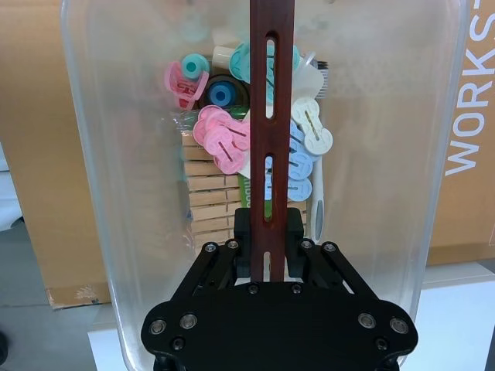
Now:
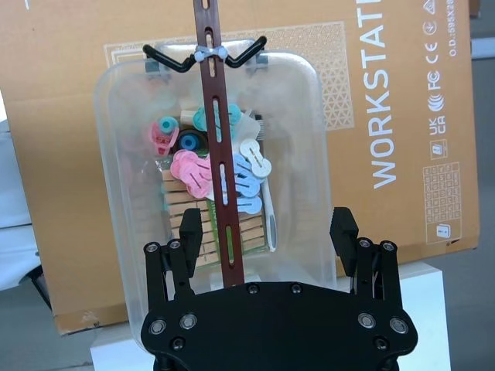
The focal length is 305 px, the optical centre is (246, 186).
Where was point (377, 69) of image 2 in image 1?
[491, 12]
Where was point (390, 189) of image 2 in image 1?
[464, 178]
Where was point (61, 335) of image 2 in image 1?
[54, 309]
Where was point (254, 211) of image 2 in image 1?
[301, 198]
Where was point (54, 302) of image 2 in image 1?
[44, 273]
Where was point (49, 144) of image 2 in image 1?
[31, 76]
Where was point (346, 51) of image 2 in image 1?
out of view
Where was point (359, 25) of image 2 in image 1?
out of view
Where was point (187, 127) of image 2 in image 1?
[221, 73]
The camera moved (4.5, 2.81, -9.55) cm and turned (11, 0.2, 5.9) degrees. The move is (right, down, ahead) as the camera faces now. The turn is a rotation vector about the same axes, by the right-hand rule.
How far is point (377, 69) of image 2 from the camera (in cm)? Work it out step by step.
Match in image 1: (491, 12)
Lens distortion: small
Corrected for the turn = (491, 12) rotated by (-11, -0.2, -5.9) degrees = (453, 62)
Disparity in x = 453 - 377 = 76 px
Pixels from centre = 453 - 246 = 207 px
Depth = (focal length * move right - pixels from centre * move ahead) / disparity = (305 * 4.5 - 207 * (-9.55)) / 76 = (1372.5 - (-1976.85)) / 76 = 3349.35 / 76 = 44.1 cm
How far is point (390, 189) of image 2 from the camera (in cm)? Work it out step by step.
Match in image 1: (464, 178)
Lens distortion: small
Corrected for the turn = (464, 178) rotated by (-11, -0.2, -5.9) degrees = (465, 214)
Disparity in x = 465 - 390 = 75 px
Pixels from centre = 465 - 246 = 219 px
Depth = (focal length * move right - pixels from centre * move ahead) / disparity = (305 * 4.5 - 219 * (-9.55)) / 75 = (1372.5 - (-2091.45)) / 75 = 3463.95 / 75 = 46.2 cm
